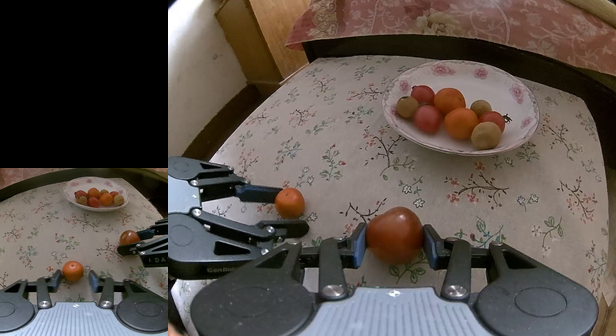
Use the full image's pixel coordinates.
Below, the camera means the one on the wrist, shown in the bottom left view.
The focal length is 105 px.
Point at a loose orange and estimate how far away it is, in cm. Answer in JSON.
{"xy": [73, 271], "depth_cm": 14.5}
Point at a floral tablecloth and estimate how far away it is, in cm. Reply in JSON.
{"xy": [34, 232], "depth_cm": 21.6}
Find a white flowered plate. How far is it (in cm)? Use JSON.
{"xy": [95, 180], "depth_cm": 29.1}
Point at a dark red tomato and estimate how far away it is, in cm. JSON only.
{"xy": [129, 237], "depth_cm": 16.3}
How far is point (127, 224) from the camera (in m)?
0.23
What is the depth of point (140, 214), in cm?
24.3
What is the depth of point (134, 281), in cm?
16.0
